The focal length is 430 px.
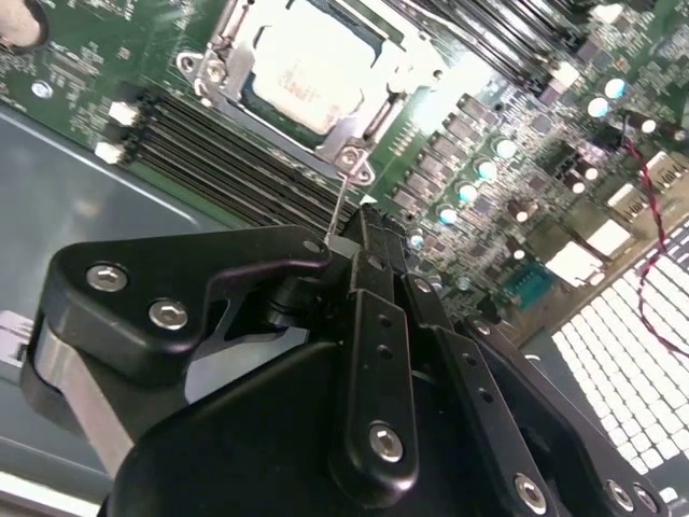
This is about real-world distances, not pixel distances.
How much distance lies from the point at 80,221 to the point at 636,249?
0.26 m

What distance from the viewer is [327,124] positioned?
0.19 m

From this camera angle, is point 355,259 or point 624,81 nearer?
point 355,259

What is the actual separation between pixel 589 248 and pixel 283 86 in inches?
6.18

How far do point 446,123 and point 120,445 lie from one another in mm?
177

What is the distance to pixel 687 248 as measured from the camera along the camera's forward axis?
172 millimetres

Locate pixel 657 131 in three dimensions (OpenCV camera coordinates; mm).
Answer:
(143, -57, 192)

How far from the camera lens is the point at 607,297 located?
0.19 m

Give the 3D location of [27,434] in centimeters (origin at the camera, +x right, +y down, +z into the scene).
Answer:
(-18.4, 10.4, 24.6)

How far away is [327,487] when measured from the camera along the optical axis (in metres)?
0.06

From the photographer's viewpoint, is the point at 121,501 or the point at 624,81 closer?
the point at 121,501

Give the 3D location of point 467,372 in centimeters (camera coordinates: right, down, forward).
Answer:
(2.6, 2.4, 8.8)

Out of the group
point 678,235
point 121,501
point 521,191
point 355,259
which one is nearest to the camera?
point 121,501

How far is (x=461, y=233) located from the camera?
22.5cm

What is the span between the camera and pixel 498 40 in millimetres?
176

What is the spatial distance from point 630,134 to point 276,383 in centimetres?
20.4

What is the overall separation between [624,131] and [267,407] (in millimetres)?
190

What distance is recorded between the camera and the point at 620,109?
19.1 cm

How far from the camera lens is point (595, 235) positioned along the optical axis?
7.59 inches

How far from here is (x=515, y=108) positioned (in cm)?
19.2

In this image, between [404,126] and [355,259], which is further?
[404,126]

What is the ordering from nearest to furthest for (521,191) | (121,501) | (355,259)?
(121,501) → (355,259) → (521,191)
